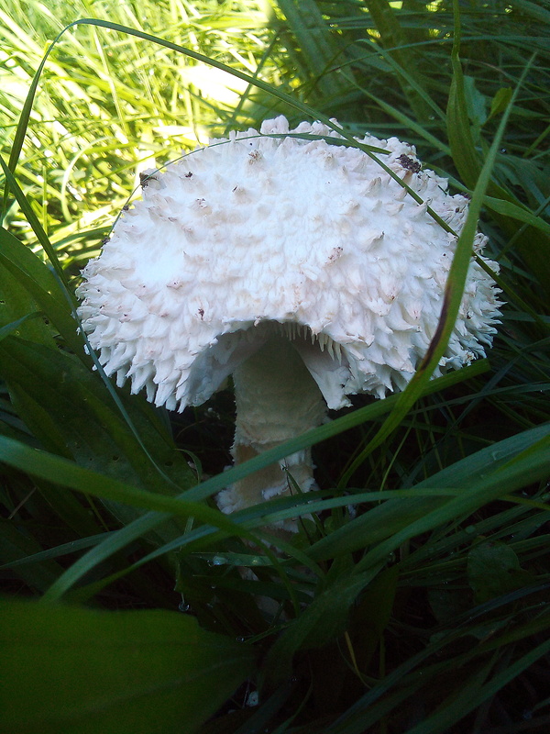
Judging by eye, the white mushroom at (280, 286) is 172 millimetres from the camera.
The depth gap between the mushroom stem at (272, 422) and the farther point (225, 404) is 72 millimetres.
From where the picture was taken, the blade of grass over mushroom at (239, 473) is about 158 millimetres away.
